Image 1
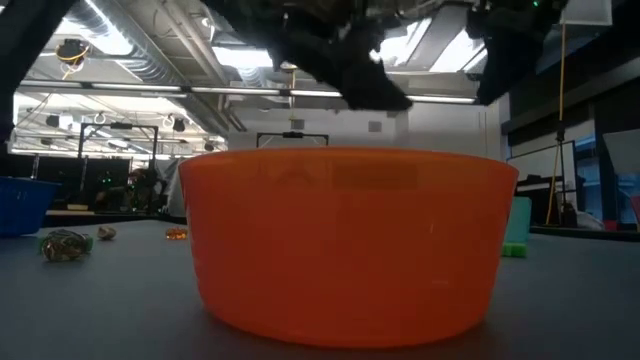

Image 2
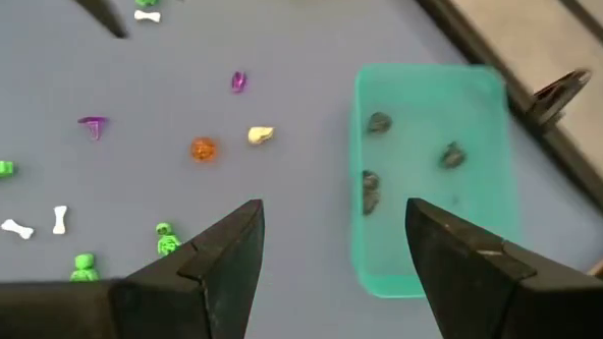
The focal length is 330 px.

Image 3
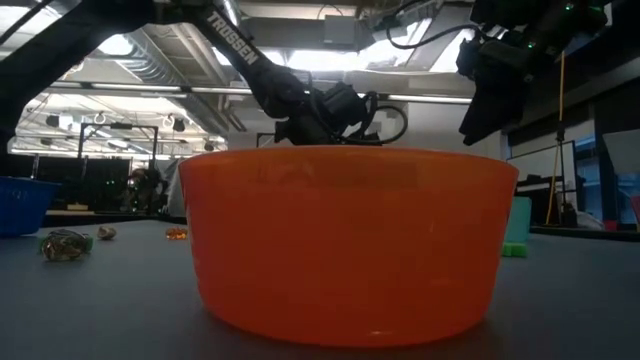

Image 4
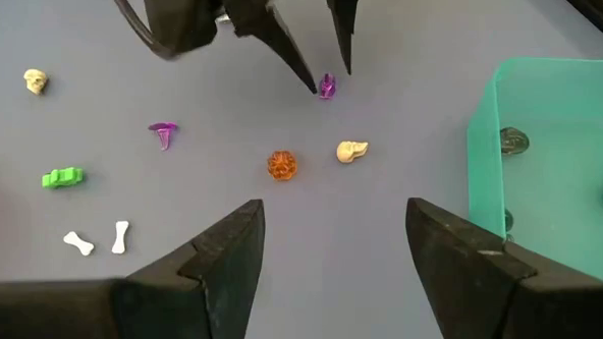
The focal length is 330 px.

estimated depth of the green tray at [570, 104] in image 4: 23.2 cm.
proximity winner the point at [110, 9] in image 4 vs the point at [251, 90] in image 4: The point at [251, 90] in image 4.
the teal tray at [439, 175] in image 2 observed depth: 32.4 cm.
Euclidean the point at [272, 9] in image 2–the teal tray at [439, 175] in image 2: 24.6 cm.
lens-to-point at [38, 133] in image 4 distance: 30.3 cm.
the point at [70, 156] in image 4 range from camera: 29.2 cm.
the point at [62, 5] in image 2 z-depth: 34.3 cm.
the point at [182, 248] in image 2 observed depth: 7.3 cm.
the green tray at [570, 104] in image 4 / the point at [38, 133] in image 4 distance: 44.0 cm.
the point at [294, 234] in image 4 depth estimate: 25.0 cm.
